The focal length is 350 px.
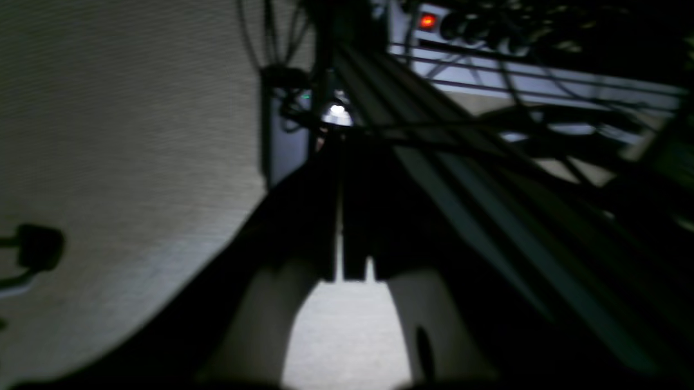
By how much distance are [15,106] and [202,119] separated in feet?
0.82

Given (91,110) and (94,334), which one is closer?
(91,110)

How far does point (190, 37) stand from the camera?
18.94 inches

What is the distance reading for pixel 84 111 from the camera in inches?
20.07

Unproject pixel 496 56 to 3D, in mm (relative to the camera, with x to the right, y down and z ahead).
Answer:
(237, -220, 543)

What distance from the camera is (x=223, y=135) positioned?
0.55 meters

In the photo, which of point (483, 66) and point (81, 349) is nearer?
point (483, 66)

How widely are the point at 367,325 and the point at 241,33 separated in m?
0.61

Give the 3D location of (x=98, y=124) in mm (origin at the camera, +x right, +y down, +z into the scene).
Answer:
(-366, -104, 521)

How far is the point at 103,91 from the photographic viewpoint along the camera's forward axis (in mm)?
500

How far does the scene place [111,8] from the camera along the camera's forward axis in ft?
1.49

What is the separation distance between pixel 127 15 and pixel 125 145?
18.5cm

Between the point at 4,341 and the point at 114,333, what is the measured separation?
0.20m

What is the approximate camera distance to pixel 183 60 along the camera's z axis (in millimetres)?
494

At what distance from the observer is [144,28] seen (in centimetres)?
47.0

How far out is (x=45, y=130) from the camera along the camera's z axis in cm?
51.6

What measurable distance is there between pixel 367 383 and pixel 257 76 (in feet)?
2.40

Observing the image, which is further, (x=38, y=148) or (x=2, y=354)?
(x=2, y=354)

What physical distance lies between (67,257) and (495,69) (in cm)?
79.0

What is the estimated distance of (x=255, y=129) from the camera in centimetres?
55.2

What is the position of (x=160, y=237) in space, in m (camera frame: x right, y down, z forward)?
(-0.327, 0.074, 0.624)
